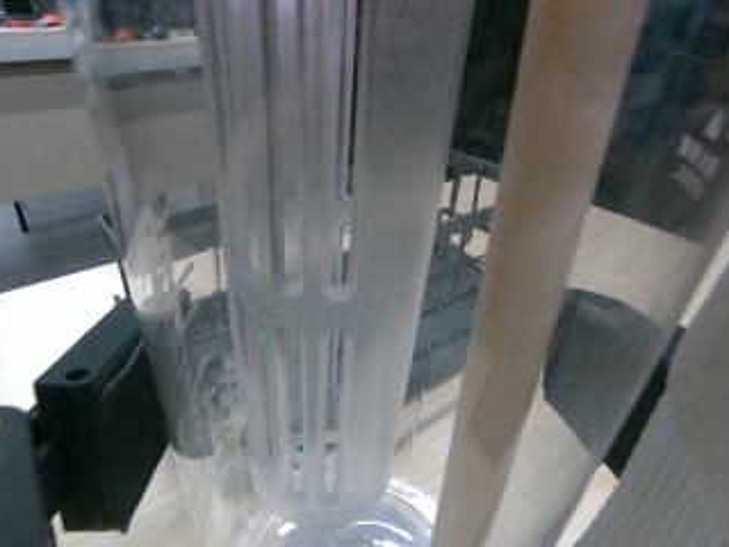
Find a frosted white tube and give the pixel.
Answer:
(304, 308)

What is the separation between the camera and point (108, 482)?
7.1cm

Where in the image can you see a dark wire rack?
(456, 260)

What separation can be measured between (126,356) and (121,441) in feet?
0.04

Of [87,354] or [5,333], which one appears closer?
[87,354]

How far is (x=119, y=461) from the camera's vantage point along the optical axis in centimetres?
7.3

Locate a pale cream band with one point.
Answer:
(541, 260)

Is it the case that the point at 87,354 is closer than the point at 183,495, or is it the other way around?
the point at 87,354

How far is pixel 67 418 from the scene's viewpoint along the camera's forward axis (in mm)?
67

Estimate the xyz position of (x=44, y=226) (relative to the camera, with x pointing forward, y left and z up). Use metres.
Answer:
(1.863, 1.266, 0.185)

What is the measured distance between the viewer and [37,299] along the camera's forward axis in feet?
1.13

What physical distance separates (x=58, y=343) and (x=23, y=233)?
1876 mm

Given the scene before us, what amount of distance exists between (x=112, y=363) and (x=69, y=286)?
344 millimetres

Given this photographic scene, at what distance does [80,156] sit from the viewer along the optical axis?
1.38 m

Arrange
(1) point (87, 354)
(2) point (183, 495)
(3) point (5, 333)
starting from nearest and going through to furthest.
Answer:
(1) point (87, 354) < (2) point (183, 495) < (3) point (5, 333)

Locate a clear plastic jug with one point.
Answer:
(383, 229)

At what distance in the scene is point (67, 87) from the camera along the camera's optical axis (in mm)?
1272

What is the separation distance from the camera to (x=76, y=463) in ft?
0.23

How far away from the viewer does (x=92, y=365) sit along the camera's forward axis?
70 millimetres

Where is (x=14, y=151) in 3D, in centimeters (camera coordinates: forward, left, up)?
(126.9, 94.8, 33.1)

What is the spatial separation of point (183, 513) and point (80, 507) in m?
0.16
